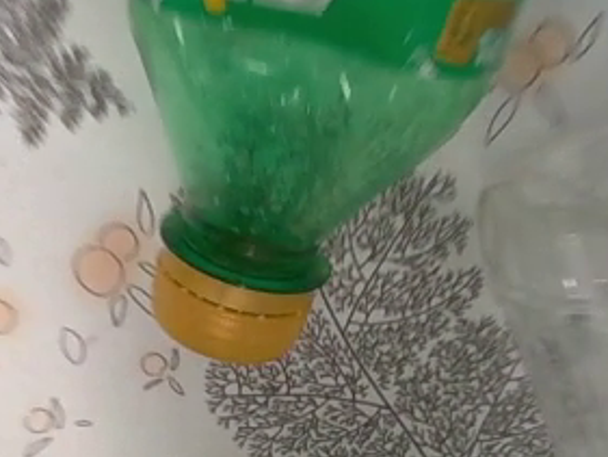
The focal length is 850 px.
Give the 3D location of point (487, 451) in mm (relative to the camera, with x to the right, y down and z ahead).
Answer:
(43, 53, 207)

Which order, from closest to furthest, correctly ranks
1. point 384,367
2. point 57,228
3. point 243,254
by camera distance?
point 243,254
point 57,228
point 384,367

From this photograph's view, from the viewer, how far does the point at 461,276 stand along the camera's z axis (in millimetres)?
192

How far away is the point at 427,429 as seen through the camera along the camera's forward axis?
0.663 feet

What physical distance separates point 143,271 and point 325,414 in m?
0.05

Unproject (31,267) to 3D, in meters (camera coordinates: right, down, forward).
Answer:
(-0.057, 0.008, 0.172)

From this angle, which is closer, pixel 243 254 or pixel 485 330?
pixel 243 254

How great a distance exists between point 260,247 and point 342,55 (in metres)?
0.04

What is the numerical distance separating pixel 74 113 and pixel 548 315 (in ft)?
0.36

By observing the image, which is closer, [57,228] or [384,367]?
[57,228]

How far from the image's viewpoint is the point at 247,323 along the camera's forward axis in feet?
0.49

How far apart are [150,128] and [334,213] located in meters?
0.05

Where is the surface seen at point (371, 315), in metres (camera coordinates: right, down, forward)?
(0.014, 0.019, 0.191)

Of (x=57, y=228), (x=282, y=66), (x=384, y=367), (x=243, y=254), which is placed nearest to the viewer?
(x=282, y=66)

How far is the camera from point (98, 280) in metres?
0.18

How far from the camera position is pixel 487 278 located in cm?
19.3

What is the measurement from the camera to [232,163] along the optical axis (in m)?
0.14

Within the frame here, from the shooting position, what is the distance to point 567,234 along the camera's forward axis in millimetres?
188

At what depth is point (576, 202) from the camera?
0.612ft

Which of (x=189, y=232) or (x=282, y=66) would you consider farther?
(x=189, y=232)

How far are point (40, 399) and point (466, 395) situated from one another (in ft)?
0.32

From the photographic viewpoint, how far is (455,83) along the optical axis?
4.86 inches
